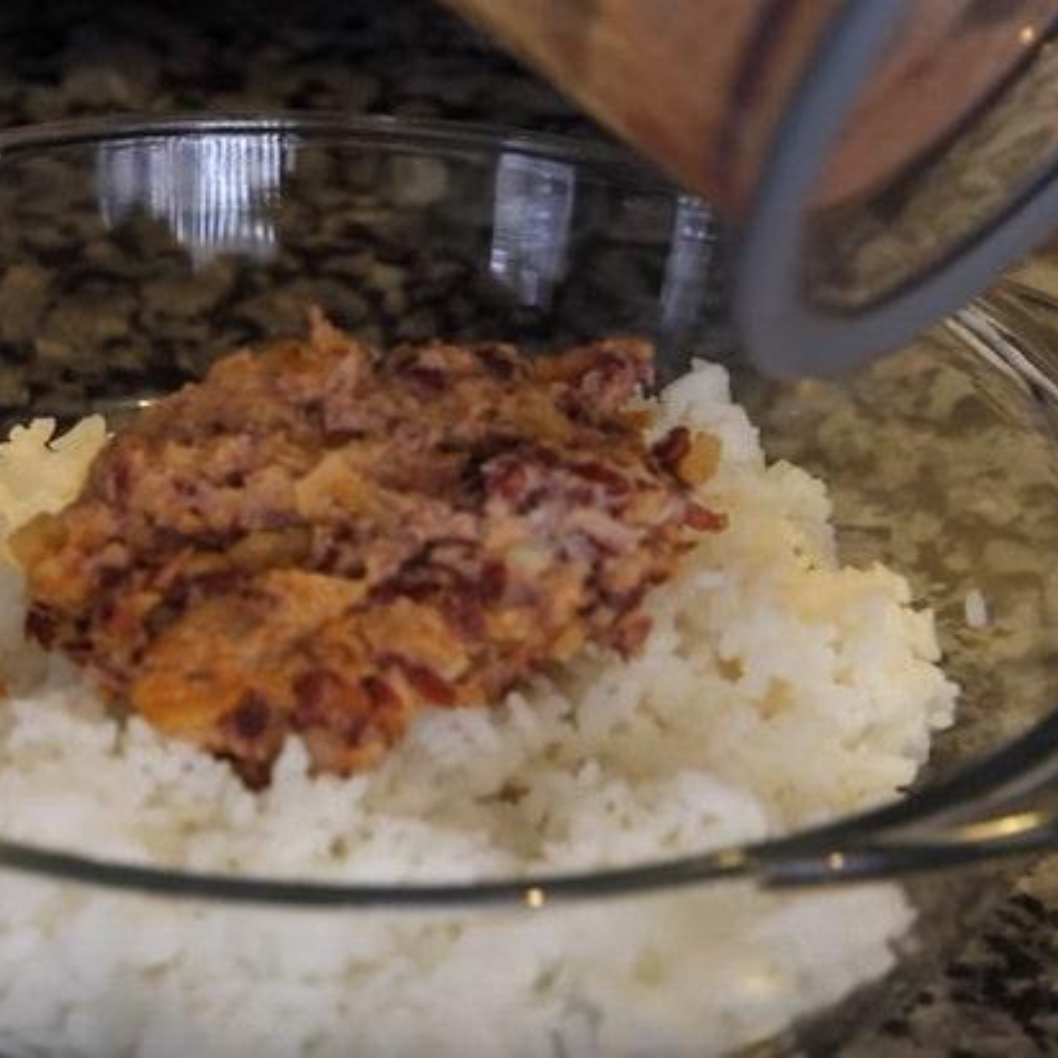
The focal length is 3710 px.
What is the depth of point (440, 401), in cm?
52.5
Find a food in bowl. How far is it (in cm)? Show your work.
Location: (360, 540)
Edges: (32, 612), (715, 458)
Span in the image = √((715 - 32)² + (612 - 458)²) = 700 px
True span ≈ 9.5 cm
Depth = focal length × true span / span in the image = 3710 × 9.5 / 700 = 50.4 cm
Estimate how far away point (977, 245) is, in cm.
49.0
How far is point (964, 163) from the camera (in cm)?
48.7
